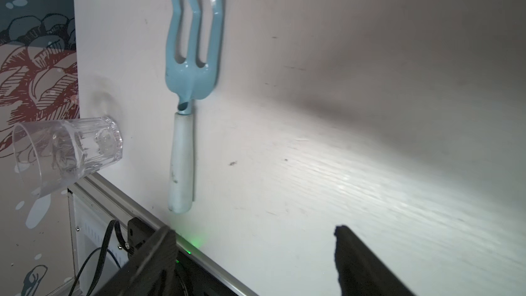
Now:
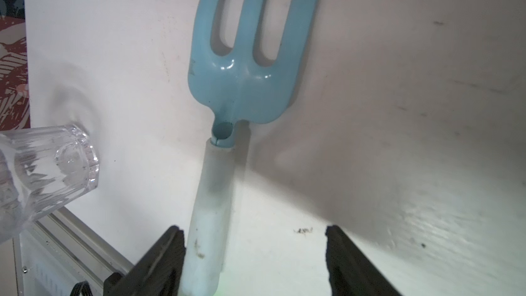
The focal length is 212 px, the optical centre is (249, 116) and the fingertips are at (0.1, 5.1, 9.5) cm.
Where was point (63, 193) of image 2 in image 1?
[99, 160]
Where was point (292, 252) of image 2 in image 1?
[229, 179]
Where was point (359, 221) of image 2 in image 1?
[256, 152]
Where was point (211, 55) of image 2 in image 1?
[175, 63]
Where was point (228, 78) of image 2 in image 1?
[185, 75]
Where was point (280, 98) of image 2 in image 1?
[209, 83]
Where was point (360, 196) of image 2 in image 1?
[255, 136]
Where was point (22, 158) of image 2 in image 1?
[78, 135]
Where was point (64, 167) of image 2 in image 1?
[101, 144]
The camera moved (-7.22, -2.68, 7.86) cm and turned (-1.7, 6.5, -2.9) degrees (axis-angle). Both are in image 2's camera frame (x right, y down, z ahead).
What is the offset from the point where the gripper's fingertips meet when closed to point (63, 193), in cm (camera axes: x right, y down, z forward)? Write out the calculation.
Same point in image 1: (99, 160)
Lens distortion: small
Without the rotation = (99, 160) rotated by (1.7, -6.5, 2.9) degrees = (58, 148)
Shift in y = 148 - 193 = -45 px
Pixels from centre = 148 - 116 = 32 px
Depth = (focal length * move down - pixels from centre * move ahead) / shift = (212 * (-2.68) - 32 * 7.86) / (-45) = (-568.16 - 251.52) / (-45) = -819.68 / (-45) = 18.2 cm
Right of the camera ~ -16.1 cm
Down from the camera ~ 6.2 cm
From the fingertips = (right, down, depth) - fingertips = (-16.1, 6.2, 18.2) - (0.1, 5.1, 9.5) = (-16.2, 1.1, 8.7) cm
Is that point where the fingertips would close? no
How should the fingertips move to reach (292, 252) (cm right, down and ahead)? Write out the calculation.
Same point in image 1: (229, 179)
Lens distortion: small
Without the rotation = (229, 179) rotated by (1.7, -6.5, 2.9) degrees = (202, 172)
Shift in x = 202 - 292 = -90 px
Pixels from centre = 202 - 249 = -47 px
Depth = (focal length * move right - pixels from centre * move ahead) / shift = (212 * (-7.22) - (-47) * 7.86) / (-90) = (-1530.64 - (-369.42)) / (-90) = -1161.22 / (-90) = 12.9 cm
Right of the camera ~ 2.6 cm
Down from the camera ~ 7.8 cm
From the fingertips = (right, down, depth) - fingertips = (2.6, 7.8, 12.9) - (0.1, 5.1, 9.5) = (2.5, 2.7, 3.4) cm
Is that point where the fingertips would close? no
